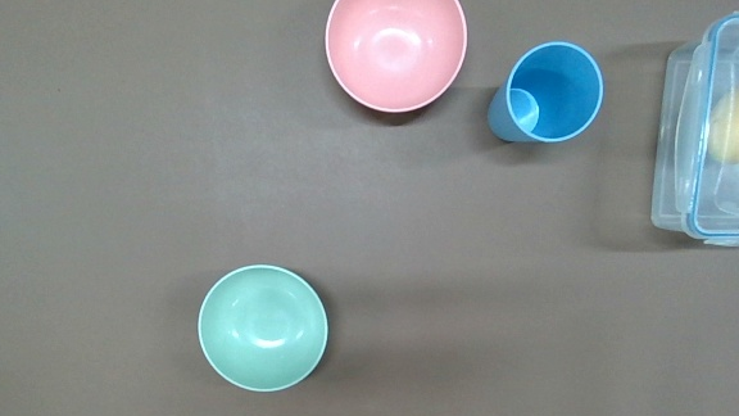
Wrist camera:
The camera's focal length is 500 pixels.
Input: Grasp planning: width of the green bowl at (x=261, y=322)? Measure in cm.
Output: About 13.6 centimeters across.
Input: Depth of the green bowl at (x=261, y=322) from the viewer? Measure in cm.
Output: Its depth is about 56.2 centimeters.
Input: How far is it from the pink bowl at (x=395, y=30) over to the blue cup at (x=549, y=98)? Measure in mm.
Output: ~173 millimeters
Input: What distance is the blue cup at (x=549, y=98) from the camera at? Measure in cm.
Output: 50.3 centimeters, roughly.
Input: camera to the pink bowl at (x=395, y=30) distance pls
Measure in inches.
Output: 20.2 inches, roughly.
